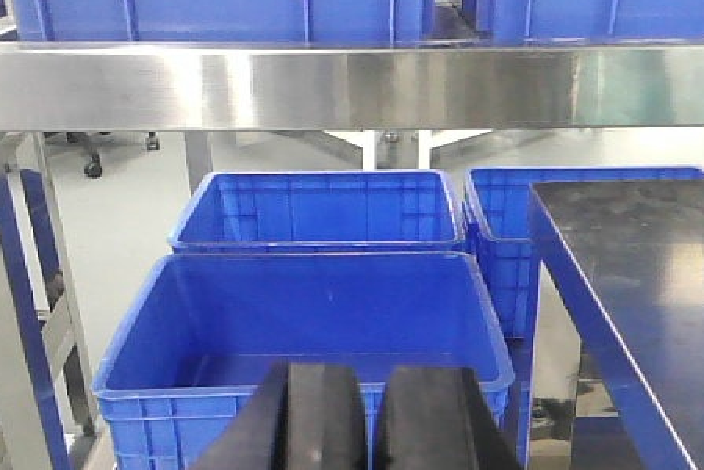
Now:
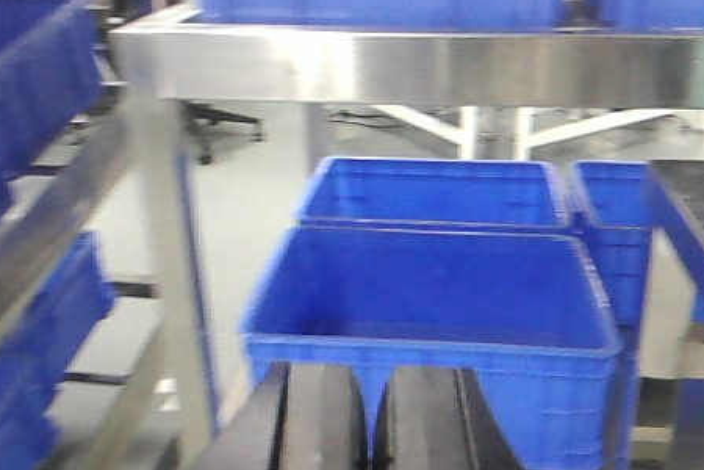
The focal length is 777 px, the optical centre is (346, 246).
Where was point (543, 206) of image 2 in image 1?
[440, 216]
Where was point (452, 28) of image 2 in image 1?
[312, 44]
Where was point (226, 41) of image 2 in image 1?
[44, 61]
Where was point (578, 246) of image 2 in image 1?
[469, 263]
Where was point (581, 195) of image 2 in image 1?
[475, 204]
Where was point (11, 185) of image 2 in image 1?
out of view
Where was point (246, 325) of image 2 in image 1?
[101, 379]
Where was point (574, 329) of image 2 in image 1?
[472, 352]
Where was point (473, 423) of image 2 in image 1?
on the gripper
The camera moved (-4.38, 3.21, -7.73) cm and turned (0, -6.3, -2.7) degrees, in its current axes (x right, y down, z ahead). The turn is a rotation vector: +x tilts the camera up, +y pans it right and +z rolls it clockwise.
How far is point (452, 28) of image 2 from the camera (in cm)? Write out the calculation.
Same point in image 1: (312, 44)
Lens distortion: small
Without the rotation = (312, 44) rotated by (0, 6.3, 2.7) degrees = (407, 44)
Shift in x = 407 - 452 = -45 px
Pixels from centre = 407 - 346 = 61 px
Depth = (focal length * move right - pixels from centre * move ahead) / shift = (777 * (-4.38) - 61 * (-7.73)) / (-45) = (-3403.26 - (-471.53)) / (-45) = -2931.73 / (-45) = 65.1 cm
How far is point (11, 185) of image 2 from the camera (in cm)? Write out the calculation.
Same point in image 1: out of view, so can't triangulate
Depth: about 103.7 cm
